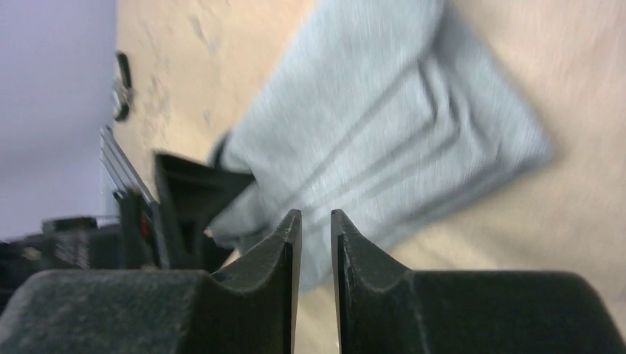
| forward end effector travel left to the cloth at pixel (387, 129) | 2.1 in |
